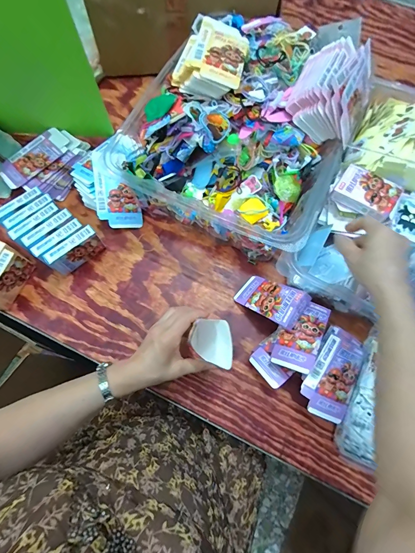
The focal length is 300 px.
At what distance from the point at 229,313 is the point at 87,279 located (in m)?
0.28

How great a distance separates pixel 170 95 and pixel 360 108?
1.089 ft

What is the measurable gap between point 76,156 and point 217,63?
1.101 ft

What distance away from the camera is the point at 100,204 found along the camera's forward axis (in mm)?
569

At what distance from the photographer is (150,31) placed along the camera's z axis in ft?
2.16

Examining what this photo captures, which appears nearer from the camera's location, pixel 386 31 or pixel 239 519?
pixel 239 519

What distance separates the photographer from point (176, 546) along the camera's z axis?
23.6 centimetres

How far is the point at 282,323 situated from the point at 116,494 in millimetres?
311

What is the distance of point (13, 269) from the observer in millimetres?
512

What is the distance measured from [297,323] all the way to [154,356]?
237mm

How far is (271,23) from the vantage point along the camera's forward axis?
0.54 metres

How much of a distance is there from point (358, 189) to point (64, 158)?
1.847 ft

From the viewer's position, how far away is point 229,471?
18.93 inches

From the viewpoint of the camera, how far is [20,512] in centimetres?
22.1

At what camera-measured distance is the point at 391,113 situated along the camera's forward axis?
0.54 metres

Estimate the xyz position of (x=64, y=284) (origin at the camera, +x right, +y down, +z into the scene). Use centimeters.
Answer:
(-26.9, 1.6, 55.5)

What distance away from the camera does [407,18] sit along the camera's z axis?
2.771 feet

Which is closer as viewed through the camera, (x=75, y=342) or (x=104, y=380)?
(x=104, y=380)

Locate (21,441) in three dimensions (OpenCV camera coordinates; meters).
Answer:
(-0.215, 0.191, 0.341)

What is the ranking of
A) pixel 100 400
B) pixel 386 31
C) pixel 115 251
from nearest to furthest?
pixel 100 400, pixel 115 251, pixel 386 31

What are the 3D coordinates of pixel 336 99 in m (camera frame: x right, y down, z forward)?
(0.194, -0.267, 0.446)

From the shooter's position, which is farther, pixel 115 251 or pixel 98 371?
pixel 115 251

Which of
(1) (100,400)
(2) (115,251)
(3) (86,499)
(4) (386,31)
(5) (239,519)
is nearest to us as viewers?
(3) (86,499)
